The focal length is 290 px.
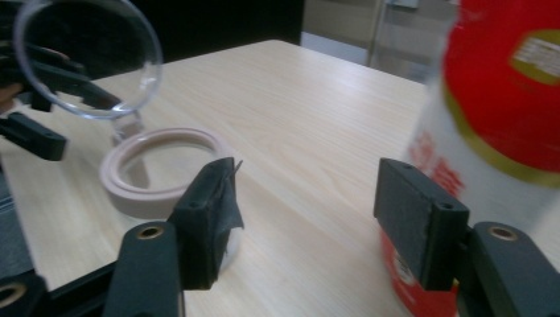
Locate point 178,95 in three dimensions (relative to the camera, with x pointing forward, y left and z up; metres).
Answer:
(0.475, 0.167, 0.104)

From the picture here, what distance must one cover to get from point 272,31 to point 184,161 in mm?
1148

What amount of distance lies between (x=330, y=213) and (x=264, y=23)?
1.19 metres

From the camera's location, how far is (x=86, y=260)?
0.751 feet

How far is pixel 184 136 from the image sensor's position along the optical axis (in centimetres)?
21.2

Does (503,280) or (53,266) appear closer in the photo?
(503,280)

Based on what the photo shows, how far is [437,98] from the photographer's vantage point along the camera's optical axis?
0.15m

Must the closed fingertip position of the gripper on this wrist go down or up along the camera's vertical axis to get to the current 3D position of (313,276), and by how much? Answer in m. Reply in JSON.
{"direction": "down", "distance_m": 0.084}

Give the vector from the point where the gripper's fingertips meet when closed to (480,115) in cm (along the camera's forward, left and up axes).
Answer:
(1.0, -7.7, 2.5)

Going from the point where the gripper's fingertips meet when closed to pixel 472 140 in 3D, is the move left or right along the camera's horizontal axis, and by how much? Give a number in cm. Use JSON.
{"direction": "right", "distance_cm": 7.7}

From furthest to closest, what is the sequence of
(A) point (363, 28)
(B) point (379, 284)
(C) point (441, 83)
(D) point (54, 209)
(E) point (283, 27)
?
(A) point (363, 28)
(E) point (283, 27)
(D) point (54, 209)
(B) point (379, 284)
(C) point (441, 83)

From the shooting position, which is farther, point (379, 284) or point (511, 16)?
point (379, 284)

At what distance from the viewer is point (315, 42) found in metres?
1.88

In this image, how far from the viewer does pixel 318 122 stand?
41.5cm

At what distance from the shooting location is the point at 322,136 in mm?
383

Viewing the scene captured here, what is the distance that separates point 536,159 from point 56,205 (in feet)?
1.17

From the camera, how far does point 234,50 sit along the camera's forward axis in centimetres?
67.0

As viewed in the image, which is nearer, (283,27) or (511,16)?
(511,16)

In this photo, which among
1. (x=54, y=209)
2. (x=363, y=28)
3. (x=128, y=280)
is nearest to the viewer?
(x=128, y=280)

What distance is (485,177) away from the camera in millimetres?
123

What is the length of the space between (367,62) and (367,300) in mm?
1756

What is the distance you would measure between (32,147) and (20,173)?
0.13 metres

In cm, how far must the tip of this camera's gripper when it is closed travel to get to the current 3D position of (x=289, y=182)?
19.7

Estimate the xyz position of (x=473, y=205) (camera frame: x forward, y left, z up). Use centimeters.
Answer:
(13.1, -8.9, -2.2)

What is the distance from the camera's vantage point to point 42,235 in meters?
0.25

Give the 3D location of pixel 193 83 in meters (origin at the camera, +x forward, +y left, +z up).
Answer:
(0.515, 0.154, 0.134)

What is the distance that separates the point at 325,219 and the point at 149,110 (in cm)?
32.0
